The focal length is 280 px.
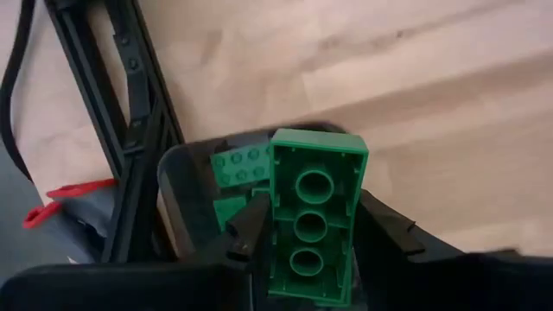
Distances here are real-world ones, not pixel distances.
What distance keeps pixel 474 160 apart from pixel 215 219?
0.243 meters

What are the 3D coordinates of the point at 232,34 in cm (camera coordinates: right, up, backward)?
(-4.1, 11.0, -24.8)

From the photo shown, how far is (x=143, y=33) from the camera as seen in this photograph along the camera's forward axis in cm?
25.3

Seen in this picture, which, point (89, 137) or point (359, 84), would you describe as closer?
point (359, 84)

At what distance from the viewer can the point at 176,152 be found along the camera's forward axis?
27.1 centimetres

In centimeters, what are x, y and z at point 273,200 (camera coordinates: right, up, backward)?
(-0.2, -1.4, -9.5)

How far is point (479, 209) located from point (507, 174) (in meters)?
0.039

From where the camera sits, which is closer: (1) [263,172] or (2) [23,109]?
(1) [263,172]

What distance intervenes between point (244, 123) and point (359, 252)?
202mm

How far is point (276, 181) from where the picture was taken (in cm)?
9.8

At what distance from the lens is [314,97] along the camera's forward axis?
25.1cm

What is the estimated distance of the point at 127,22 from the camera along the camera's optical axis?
244mm

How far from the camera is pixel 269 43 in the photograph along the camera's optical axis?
9.68 inches

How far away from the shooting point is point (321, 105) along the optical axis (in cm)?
25.2

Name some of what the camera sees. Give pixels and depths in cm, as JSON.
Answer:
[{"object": "green tray", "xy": [186, 185], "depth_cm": 27.7}, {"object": "green block", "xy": [313, 217], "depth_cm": 10.2}]

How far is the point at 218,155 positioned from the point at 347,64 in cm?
13.9

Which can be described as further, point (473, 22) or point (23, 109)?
point (23, 109)

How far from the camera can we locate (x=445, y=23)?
22.4cm
